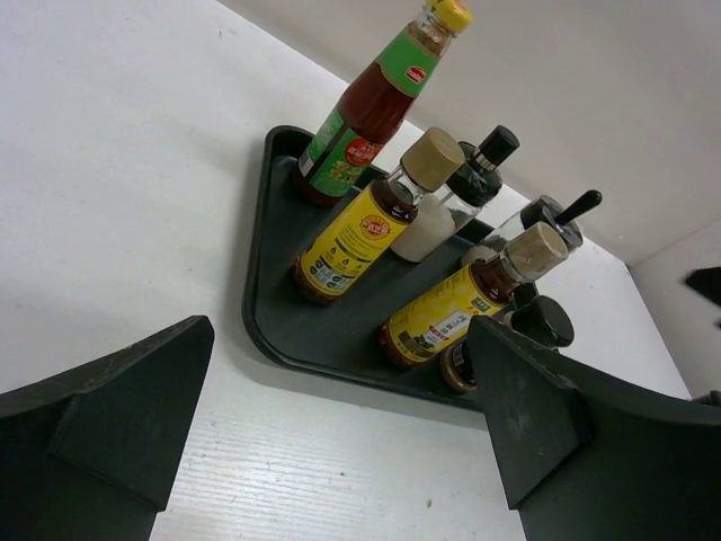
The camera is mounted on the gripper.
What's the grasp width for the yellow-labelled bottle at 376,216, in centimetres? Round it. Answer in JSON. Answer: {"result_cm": 3}
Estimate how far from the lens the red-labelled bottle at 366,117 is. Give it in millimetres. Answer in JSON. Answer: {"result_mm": 332}
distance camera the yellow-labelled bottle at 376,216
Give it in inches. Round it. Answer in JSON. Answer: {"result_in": 11}
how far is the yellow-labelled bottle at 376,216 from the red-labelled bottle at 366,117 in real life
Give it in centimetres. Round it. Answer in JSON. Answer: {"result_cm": 10}
